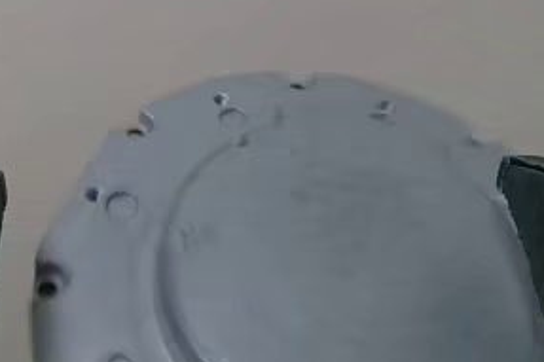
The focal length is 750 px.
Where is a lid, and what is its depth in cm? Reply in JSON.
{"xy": [340, 300], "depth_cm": 9.5}
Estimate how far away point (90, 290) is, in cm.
9.4
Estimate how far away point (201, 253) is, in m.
0.098
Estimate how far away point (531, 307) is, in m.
0.095
